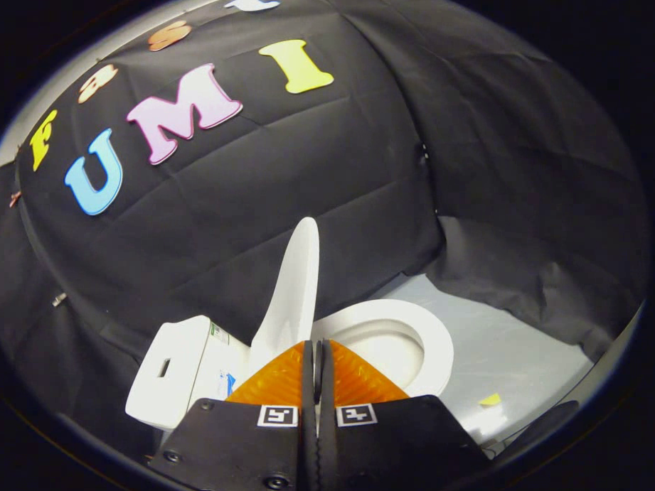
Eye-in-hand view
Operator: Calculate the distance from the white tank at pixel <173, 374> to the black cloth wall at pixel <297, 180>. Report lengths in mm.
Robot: Roughly 755 millimetres in a straight line.
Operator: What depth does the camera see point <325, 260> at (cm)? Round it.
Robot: About 93 centimetres.
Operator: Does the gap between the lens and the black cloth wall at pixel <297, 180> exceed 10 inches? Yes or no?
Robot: Yes.
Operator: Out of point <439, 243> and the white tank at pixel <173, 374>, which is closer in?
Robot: The white tank at pixel <173, 374>, by the look of it.
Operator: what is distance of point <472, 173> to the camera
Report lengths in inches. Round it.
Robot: 26 inches from the camera.
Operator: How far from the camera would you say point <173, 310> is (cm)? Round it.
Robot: About 86 centimetres.
